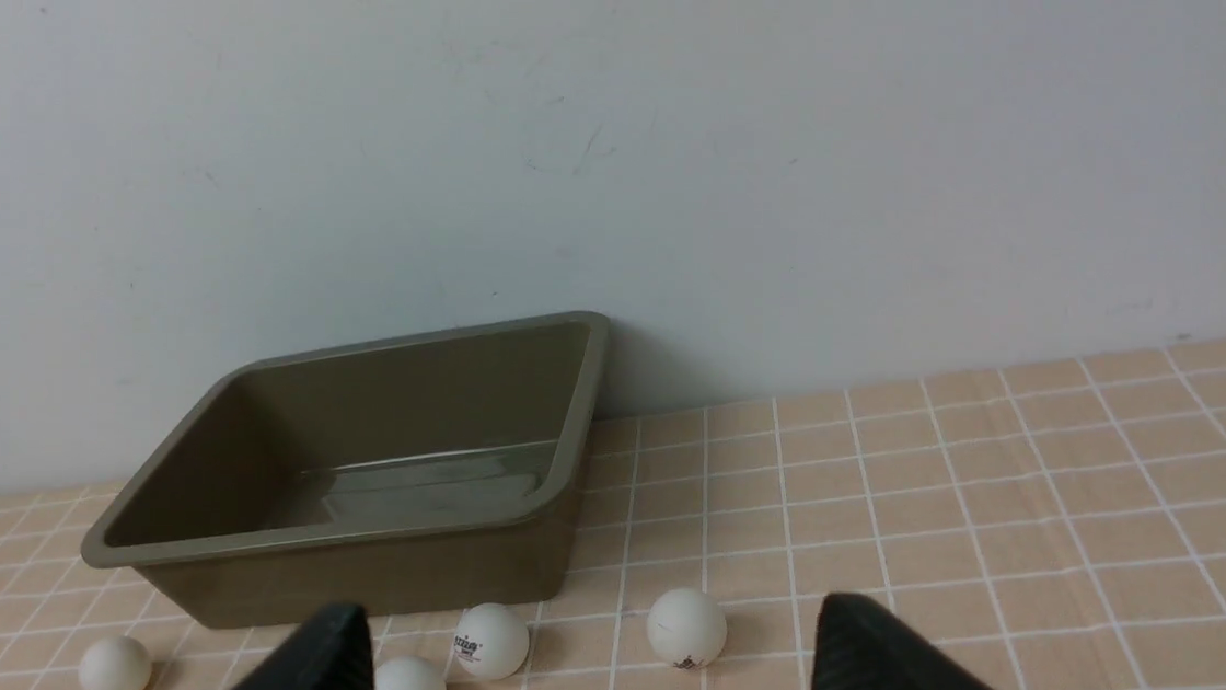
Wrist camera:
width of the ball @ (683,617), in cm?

Approximately 3.9 cm

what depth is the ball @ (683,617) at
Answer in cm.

Approximately 48.7 cm

